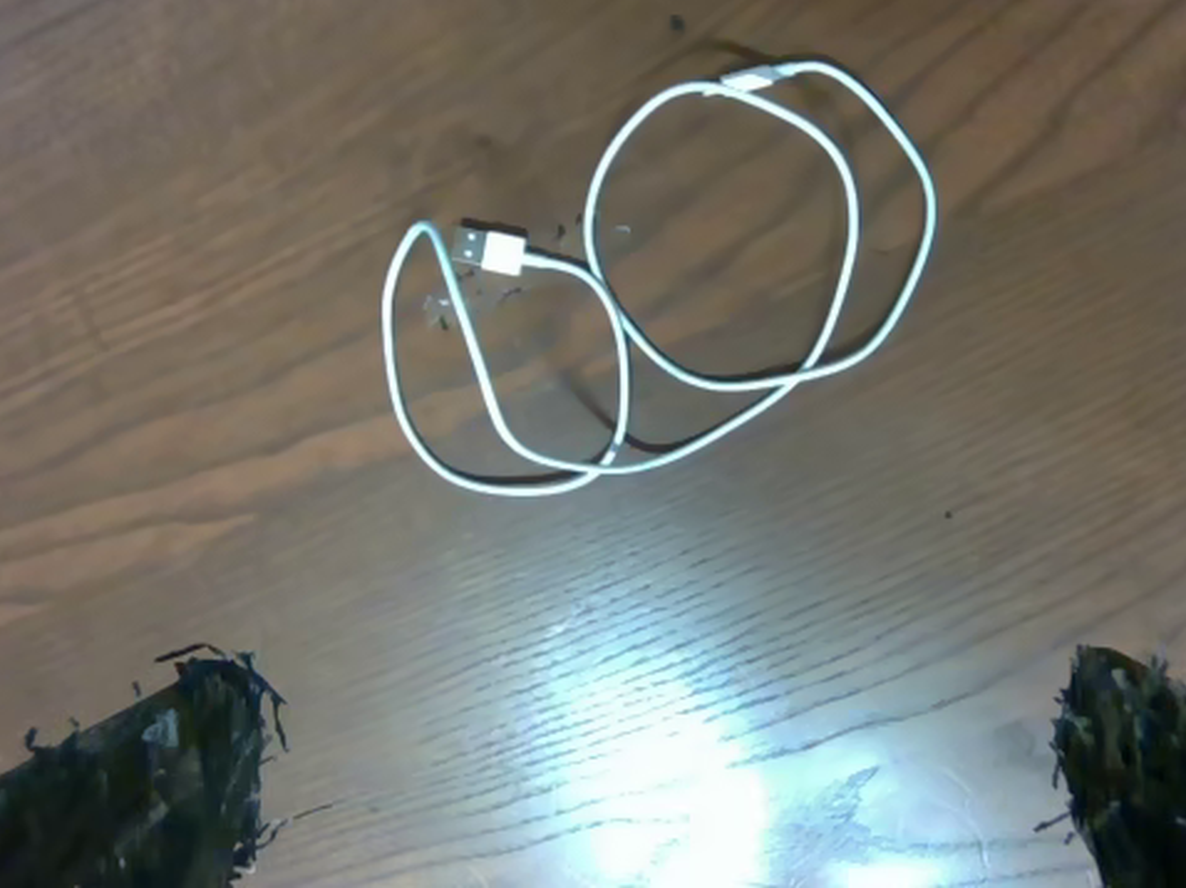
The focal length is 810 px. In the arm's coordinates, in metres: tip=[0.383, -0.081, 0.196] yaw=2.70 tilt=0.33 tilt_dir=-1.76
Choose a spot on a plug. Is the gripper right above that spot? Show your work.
Plug: at (487, 246)
Where the gripper would land: (693, 474)
Error right in the image ≈ -0.075 m
Error up in the image ≈ 0.083 m
Image right, in the arm's axes = (cos(yaw), sin(yaw)) = (cos(2.70), sin(2.70)) = (-0.904, 0.427)
Image up, in the arm's axes = (-sin(yaw), cos(yaw)) = (-0.427, -0.904)
Move = error right × image right + error up × image up = -0.075 × (-0.904, 0.427) + 0.083 × (-0.427, -0.904) = (0.032, -0.107) m
Target = tip + move = (0.383, -0.081) + (0.032, -0.107) = (0.415, -0.188) m
Length of the move = √(0.032² + (-0.107)²) = 0.112 m
Lined up (within 0.02 m)? 0.112 ≥ 0.02, so no
